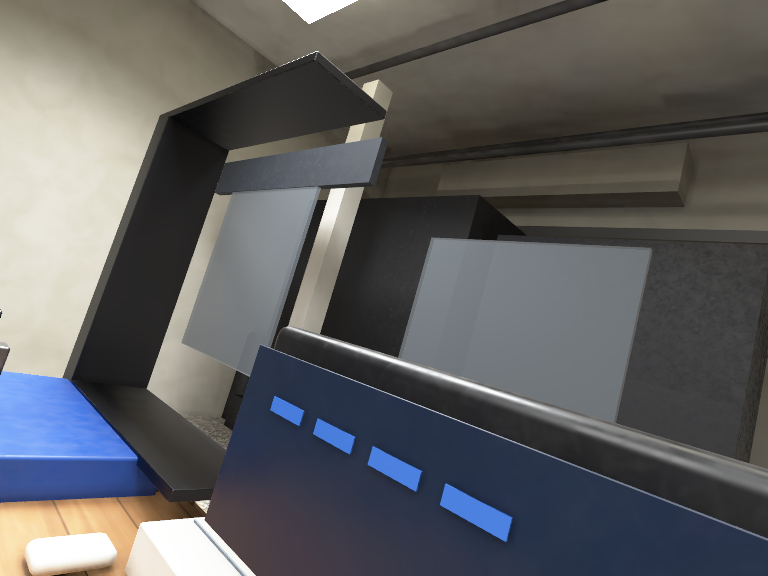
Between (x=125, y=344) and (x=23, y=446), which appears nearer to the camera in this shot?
(x=23, y=446)

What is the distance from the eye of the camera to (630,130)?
12.941 feet

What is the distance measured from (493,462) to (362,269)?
394.8cm

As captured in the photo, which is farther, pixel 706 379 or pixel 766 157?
pixel 766 157

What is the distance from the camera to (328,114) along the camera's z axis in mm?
1427

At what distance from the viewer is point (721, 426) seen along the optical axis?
234.5cm

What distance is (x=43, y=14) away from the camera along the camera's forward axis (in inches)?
147.40

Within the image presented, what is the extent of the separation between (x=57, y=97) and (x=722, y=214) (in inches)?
226.86

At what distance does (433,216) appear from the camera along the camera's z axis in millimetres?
3930

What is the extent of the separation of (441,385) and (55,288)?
15.067 feet

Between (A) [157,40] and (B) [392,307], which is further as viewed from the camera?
(A) [157,40]

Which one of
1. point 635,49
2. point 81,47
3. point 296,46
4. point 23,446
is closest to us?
point 23,446

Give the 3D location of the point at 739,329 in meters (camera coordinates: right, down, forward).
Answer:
(1.892, 0.221, 2.410)

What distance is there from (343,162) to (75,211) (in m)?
2.64

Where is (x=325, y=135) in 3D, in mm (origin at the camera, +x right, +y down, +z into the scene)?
(-762, -1987, 5900)

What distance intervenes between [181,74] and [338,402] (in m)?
5.02

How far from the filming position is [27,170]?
3.79 m

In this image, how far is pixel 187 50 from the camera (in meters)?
4.58

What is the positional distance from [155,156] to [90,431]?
1.09 m

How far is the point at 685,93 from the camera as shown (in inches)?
153.20

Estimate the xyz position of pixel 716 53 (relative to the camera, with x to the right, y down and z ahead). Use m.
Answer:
(2.499, -1.762, 3.403)

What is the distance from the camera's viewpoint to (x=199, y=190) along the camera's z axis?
1962 mm

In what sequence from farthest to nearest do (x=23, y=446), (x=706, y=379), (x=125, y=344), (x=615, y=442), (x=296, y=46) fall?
(x=296, y=46) > (x=706, y=379) > (x=125, y=344) > (x=23, y=446) > (x=615, y=442)
